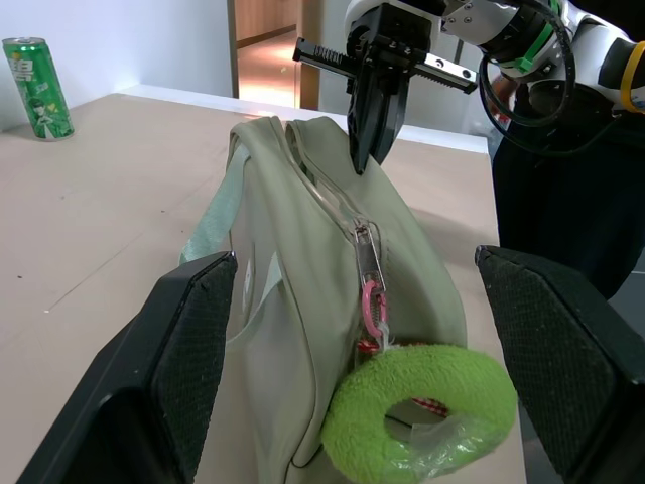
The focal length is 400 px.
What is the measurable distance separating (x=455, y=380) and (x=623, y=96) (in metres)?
0.315

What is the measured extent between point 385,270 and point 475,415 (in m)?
0.073

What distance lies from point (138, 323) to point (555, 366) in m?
0.073

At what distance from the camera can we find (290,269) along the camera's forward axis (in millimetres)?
172

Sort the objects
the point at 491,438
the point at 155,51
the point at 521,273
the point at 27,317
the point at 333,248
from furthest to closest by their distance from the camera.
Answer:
the point at 155,51
the point at 27,317
the point at 333,248
the point at 491,438
the point at 521,273

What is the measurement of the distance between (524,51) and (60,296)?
0.446 m

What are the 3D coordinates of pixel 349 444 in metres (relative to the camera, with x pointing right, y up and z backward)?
(0.009, -0.071, -0.139)

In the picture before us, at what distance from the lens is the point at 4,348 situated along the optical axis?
0.298 metres

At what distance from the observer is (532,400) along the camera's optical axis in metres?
0.076

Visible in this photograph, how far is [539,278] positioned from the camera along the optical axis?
0.245 ft

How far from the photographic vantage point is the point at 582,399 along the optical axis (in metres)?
0.063

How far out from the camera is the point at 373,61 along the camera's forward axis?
0.266 m

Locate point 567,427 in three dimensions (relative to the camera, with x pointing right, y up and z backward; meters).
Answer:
(0.041, -0.031, -0.066)

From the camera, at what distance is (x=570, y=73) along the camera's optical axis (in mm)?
302

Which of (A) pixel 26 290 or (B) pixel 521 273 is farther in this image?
(A) pixel 26 290

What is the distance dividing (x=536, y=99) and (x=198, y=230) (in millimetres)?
317

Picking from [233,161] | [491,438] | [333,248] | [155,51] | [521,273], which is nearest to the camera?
[521,273]

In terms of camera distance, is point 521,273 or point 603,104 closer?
point 521,273

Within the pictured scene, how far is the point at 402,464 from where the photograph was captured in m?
0.137

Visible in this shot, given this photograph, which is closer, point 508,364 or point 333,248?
point 508,364

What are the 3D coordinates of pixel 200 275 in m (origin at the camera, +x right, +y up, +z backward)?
(-0.026, -0.007, -0.082)

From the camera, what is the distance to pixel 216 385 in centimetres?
8.1

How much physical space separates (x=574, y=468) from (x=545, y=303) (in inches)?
1.08
